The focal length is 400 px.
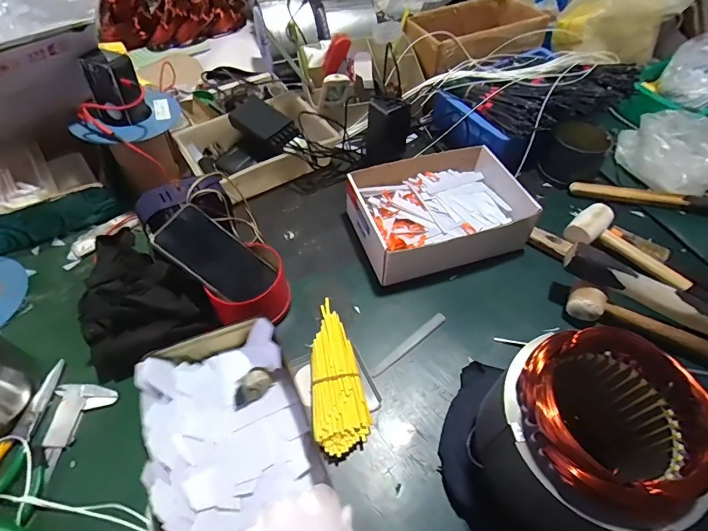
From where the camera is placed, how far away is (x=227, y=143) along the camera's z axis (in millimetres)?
750

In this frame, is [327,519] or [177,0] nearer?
[327,519]

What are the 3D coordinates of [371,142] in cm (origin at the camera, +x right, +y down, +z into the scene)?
(3.1, -21.8, 70.6)

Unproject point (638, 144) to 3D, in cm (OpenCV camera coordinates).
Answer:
(52.6, -22.3, 73.4)

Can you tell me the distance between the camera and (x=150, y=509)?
322mm

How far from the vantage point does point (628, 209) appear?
0.696 metres

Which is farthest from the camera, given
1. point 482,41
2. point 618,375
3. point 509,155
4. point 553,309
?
point 482,41

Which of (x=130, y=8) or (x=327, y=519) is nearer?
(x=327, y=519)

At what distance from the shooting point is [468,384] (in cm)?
47.3

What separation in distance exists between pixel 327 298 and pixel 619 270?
0.383 m

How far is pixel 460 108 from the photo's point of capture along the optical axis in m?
0.740

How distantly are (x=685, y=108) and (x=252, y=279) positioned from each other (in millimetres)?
928

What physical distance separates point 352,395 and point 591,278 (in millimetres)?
349

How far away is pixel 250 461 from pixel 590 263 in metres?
0.464

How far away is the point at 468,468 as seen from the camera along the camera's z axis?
41.4 centimetres

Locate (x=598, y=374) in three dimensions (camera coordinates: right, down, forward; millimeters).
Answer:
(223, 99, 362)

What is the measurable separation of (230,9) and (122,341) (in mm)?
984

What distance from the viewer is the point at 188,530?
1.071 ft

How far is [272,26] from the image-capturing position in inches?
32.34

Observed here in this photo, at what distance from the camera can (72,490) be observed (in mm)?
411

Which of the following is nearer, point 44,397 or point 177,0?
point 44,397

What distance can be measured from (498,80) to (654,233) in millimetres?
390

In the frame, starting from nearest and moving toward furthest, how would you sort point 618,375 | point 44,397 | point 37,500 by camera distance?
1. point 618,375
2. point 37,500
3. point 44,397
